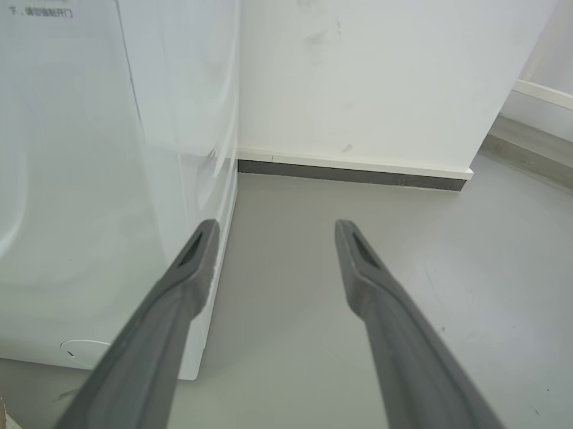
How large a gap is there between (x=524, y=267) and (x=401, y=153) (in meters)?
0.410

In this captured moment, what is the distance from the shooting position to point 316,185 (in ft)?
2.864

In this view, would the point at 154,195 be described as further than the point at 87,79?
Yes

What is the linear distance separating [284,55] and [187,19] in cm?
51.2

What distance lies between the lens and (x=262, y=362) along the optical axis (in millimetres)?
481

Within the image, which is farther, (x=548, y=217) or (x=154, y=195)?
(x=548, y=217)

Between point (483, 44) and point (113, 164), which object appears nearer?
point (113, 164)

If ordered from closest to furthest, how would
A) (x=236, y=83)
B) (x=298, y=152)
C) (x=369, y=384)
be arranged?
(x=369, y=384)
(x=236, y=83)
(x=298, y=152)

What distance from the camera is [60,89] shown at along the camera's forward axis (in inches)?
5.72

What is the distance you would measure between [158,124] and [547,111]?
60.76 inches

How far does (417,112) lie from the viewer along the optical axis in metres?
0.766

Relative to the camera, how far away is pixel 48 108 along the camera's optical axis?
151 mm

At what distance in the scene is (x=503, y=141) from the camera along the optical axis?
1147 mm

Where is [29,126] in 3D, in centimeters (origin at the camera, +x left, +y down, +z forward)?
(14.8, -5.1, 15.8)

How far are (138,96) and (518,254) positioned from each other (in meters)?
0.909

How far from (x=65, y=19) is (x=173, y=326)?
14.8 centimetres

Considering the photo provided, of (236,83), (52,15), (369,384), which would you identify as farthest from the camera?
(236,83)

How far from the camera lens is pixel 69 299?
11.03 inches

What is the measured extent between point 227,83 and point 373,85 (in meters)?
0.414

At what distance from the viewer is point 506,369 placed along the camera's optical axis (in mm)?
524

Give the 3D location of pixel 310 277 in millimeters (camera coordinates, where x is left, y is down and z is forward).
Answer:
(-50, 133, 624)

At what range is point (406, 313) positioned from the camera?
74mm

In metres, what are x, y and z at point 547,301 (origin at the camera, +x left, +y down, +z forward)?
(-0.572, 0.191, 0.652)
